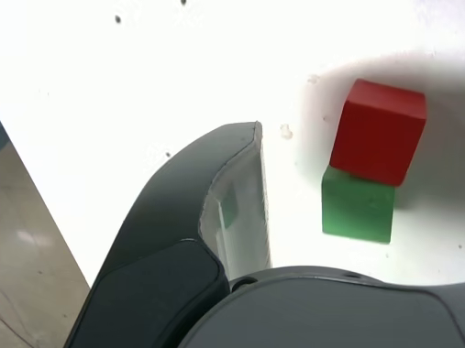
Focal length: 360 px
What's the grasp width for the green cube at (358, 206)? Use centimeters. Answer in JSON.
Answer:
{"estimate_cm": 3.9}
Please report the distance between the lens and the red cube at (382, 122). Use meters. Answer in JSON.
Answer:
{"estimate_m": 0.178}
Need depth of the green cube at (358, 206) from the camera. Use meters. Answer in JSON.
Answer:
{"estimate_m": 0.203}
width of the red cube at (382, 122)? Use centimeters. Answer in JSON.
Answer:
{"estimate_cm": 3.9}
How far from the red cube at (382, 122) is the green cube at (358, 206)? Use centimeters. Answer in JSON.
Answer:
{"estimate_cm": 5.2}
